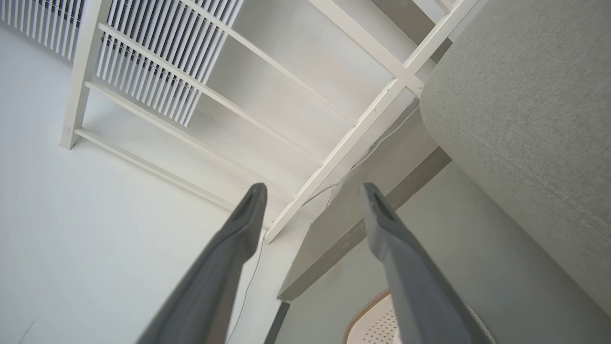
> 20 in: is pixel column 546, row 108 farther than that from the camera?
No.
> Can you estimate how far pixel column 231, row 132 is from pixel column 521, row 14 (inches)?
39.2
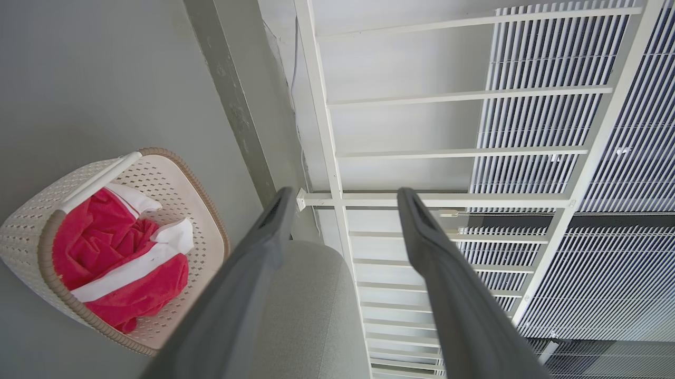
> 6 in: is pixel column 279, row 221 farther than that from the camera?
No.
> Can you estimate how far pixel column 279, row 221 is from pixel column 365, row 113 (inches)?
40.4
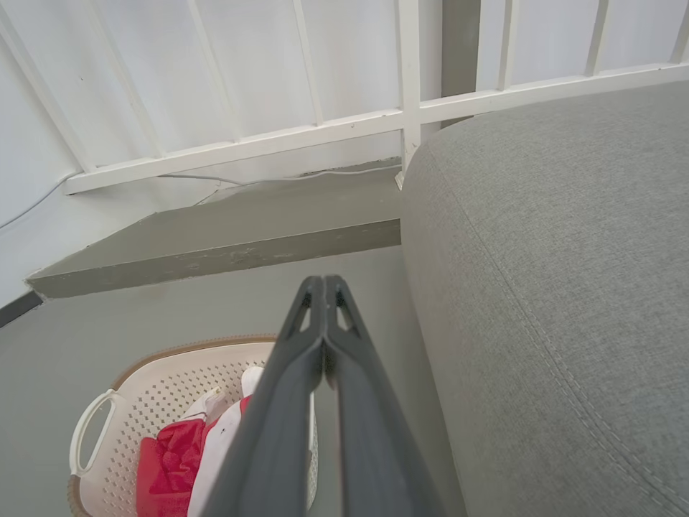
> 57 in: is pixel column 377, row 261 farther than that from the camera?
No.
> Can you estimate how far pixel column 277, row 95 is from pixel column 377, row 261 (inches)?
22.0
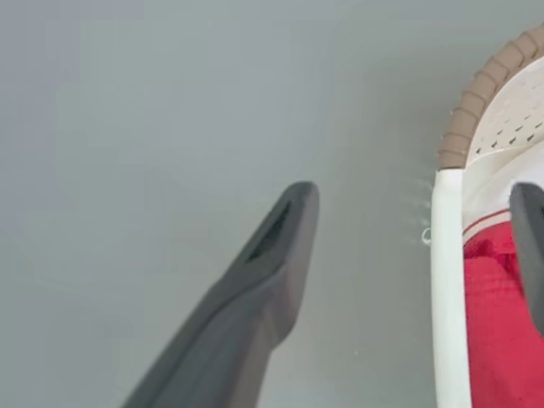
> 7.2 in: is pixel column 232, row 4 farther than that from the camera?
Yes.
> Can you estimate how far pixel column 397, row 177 is from pixel column 119, row 32 (inches)?
7.9
